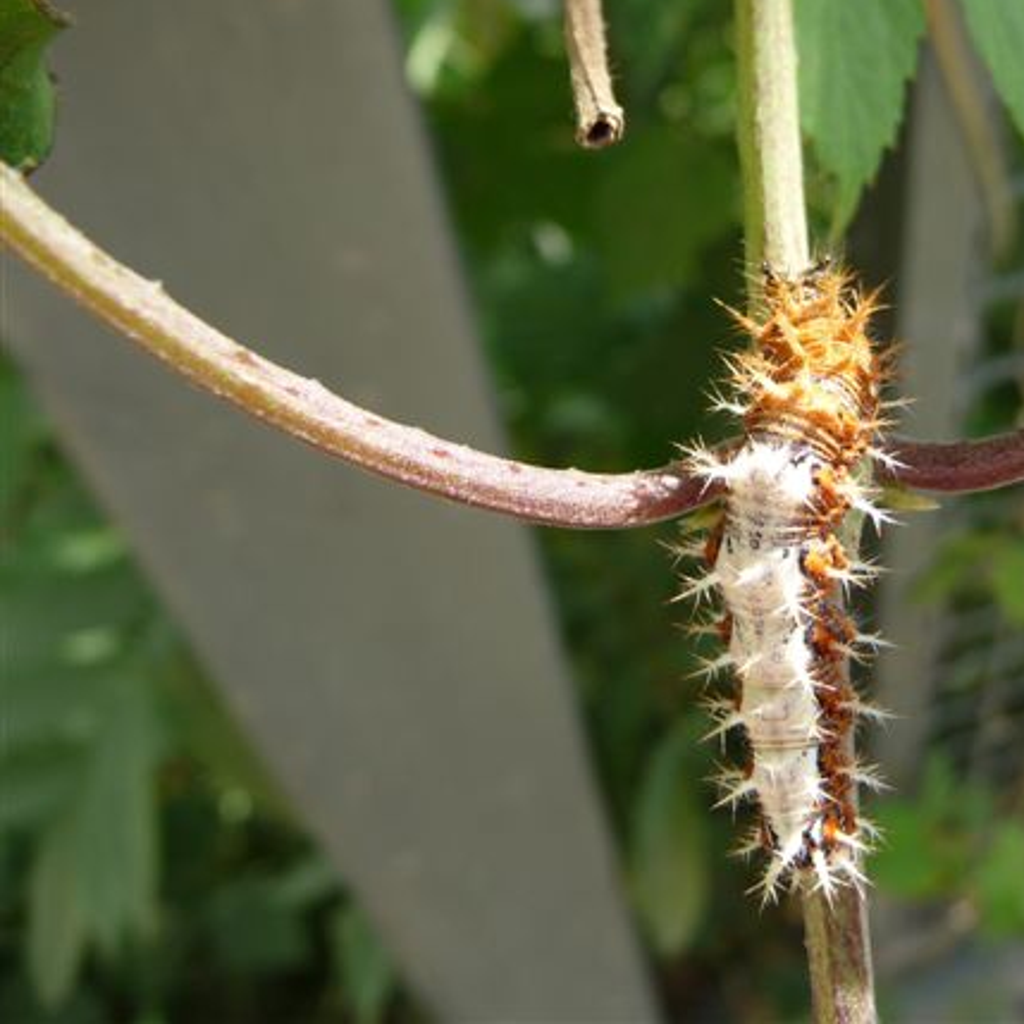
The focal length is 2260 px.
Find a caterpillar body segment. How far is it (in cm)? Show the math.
Pixel: (796, 571)
Opposite edges: (791, 881), (805, 280)
Size in pixels = √((805 - 791)² + (881 - 280)²) = 601 px
Real size ≈ 3.2 cm
Depth = focal length × real size / size in pixels = 2260 × 3.2 / 601 = 12.0 cm
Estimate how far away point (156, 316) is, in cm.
11.5
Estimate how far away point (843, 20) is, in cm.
15.0
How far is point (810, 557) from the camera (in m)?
0.119
